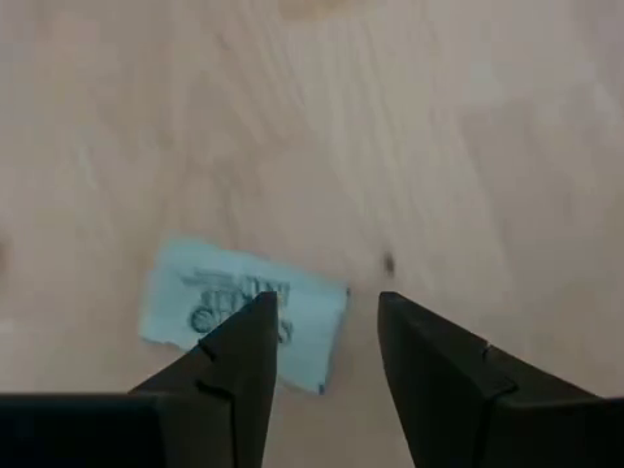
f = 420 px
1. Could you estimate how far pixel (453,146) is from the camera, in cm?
13.8 centimeters.
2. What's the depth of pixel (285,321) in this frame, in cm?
12.9 centimeters.
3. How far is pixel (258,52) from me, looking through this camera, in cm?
14.9 centimeters.
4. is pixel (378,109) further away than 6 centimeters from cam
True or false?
True.
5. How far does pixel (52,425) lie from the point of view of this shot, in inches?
1.4 inches.
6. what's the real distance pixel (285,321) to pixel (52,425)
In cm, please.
9.5 centimeters.
